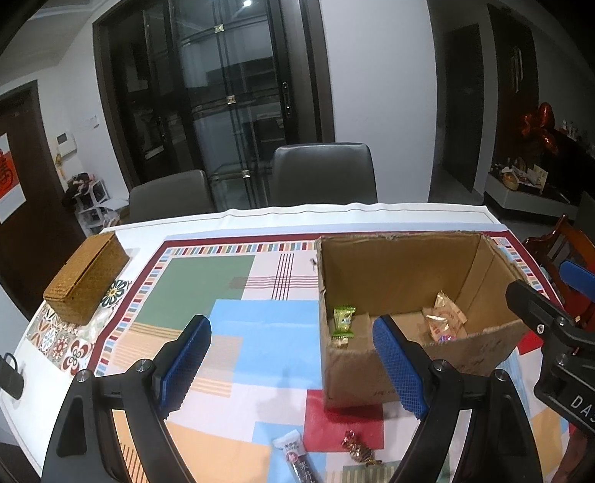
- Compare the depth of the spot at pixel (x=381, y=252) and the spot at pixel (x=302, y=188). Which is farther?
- The spot at pixel (x=302, y=188) is more distant.
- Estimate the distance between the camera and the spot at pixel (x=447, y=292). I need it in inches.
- 12.0 inches.
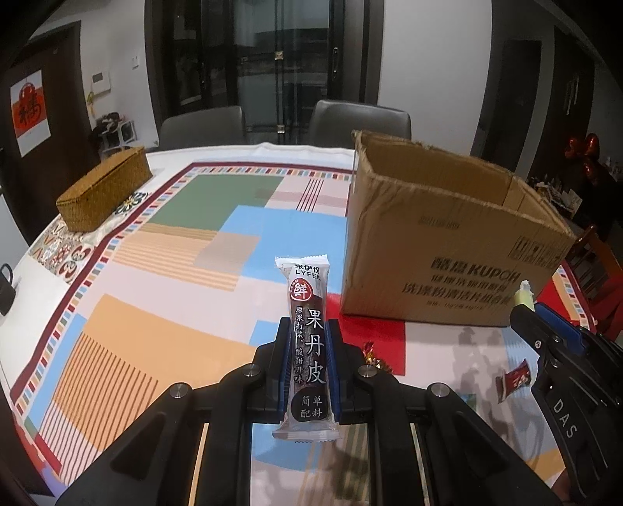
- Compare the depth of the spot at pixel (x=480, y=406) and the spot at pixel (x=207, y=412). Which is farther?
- The spot at pixel (x=480, y=406) is more distant.
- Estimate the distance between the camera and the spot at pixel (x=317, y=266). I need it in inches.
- 5.5 inches.
